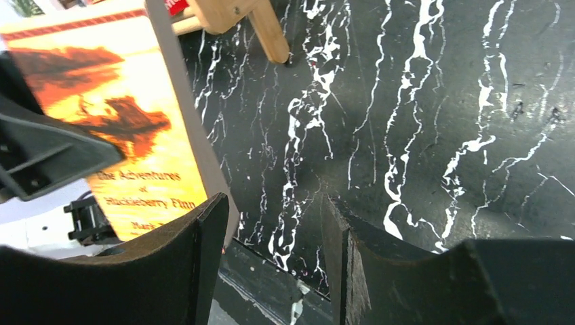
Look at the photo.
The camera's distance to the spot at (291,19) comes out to 359 millimeters.
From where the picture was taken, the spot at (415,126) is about 266 millimeters away.
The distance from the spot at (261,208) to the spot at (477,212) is 253 millimeters.
